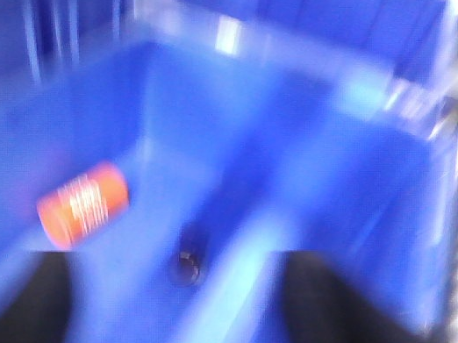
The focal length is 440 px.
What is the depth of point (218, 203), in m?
0.496
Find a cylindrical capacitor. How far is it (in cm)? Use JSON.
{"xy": [186, 265], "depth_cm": 42.1}
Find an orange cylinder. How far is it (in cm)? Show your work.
Position in the image: (82, 205)
Opposite edges: (44, 231), (126, 181)
Size in the image = √((126 - 44)² + (231 - 181)²) = 96 px
Physical size ≈ 9.3 cm
Depth = focal length · physical size / size in the image = 440 · 9.3 / 96 = 42.6 cm
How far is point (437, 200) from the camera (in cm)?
31.4
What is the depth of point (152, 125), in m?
0.500
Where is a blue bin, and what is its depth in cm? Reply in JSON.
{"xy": [309, 167], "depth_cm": 46.5}
